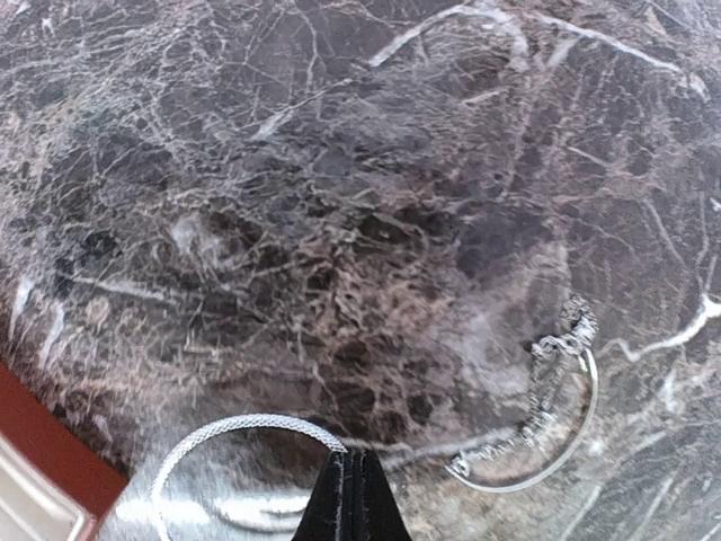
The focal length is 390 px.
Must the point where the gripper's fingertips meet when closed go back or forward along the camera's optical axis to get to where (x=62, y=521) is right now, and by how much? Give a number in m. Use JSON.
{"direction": "back", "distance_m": 0.019}

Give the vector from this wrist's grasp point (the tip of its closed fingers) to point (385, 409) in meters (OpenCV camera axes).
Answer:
(0.010, -0.013, 0.010)

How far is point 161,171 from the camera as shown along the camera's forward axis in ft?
0.316

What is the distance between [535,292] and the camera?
10.7cm

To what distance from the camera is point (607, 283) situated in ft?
0.359

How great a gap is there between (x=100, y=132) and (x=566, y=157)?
144 mm

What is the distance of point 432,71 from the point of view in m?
0.102

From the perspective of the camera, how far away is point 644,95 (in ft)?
0.362

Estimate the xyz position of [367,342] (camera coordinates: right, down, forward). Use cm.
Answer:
(0.5, 1.9, 10.3)

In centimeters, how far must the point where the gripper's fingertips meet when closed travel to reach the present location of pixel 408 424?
2.1

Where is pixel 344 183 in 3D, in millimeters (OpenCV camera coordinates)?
(-2, -23, 101)

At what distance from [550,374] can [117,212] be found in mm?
139

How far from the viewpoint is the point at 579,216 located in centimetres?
10.8

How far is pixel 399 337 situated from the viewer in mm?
103

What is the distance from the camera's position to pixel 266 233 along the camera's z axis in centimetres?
9.9

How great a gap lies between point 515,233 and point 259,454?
3.86 inches

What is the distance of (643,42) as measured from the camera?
0.110 metres

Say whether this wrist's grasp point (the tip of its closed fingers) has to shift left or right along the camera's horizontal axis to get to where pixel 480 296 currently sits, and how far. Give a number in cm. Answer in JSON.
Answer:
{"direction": "right", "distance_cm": 3.7}

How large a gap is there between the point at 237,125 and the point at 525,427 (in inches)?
4.91

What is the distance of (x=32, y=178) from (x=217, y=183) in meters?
0.066

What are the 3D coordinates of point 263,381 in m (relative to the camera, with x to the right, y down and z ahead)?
(-0.024, 0.030, 0.100)

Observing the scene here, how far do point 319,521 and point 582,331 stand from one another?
0.315 feet
